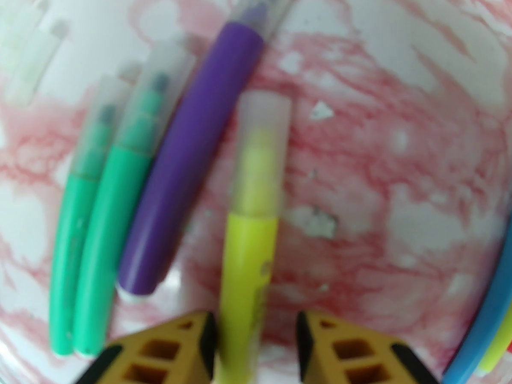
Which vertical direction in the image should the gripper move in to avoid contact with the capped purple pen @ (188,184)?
Down.
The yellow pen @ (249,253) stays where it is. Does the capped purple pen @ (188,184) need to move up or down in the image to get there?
Down.
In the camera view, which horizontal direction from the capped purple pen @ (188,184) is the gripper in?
Right.
